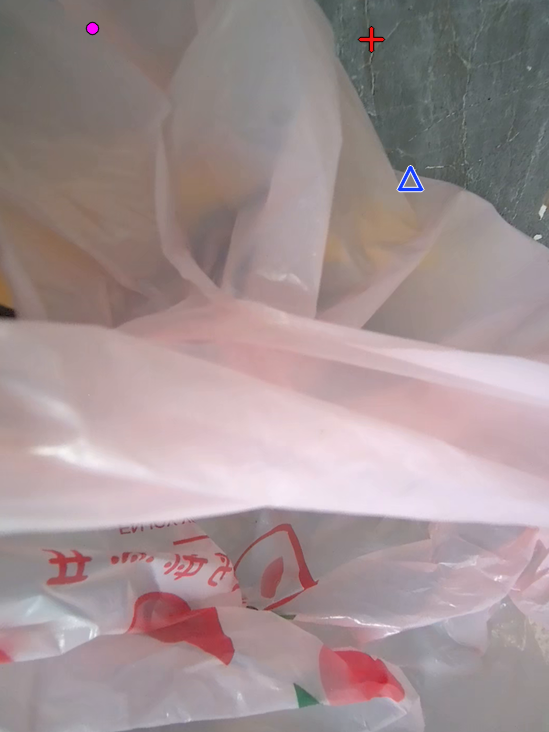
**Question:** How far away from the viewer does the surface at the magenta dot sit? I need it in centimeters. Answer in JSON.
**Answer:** {"result_cm": 11.6}

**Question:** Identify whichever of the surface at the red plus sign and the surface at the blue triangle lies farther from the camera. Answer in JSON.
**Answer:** {"result": "surface at the blue triangle"}

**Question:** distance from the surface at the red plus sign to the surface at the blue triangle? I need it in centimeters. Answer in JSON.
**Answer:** {"result_cm": 5.5}

